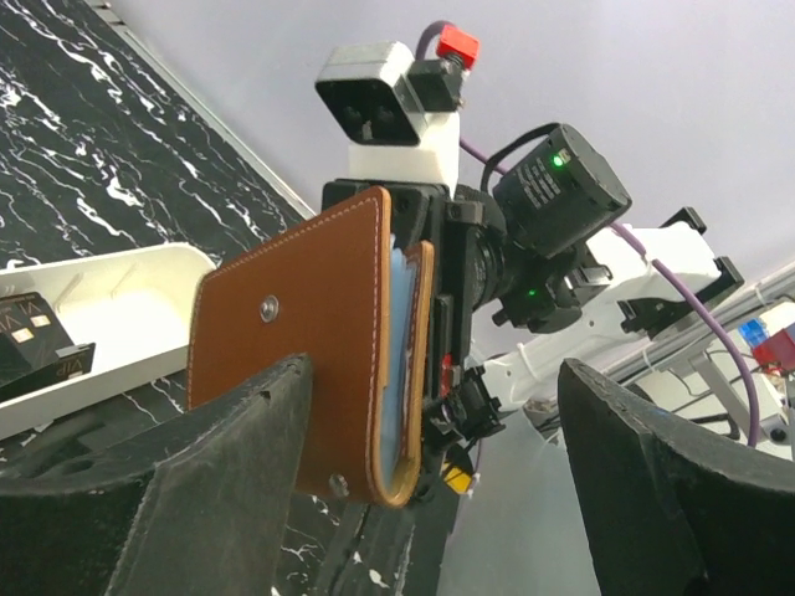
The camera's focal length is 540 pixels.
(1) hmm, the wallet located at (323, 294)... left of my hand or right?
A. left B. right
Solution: A
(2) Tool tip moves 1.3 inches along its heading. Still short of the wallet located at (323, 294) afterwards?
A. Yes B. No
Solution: B
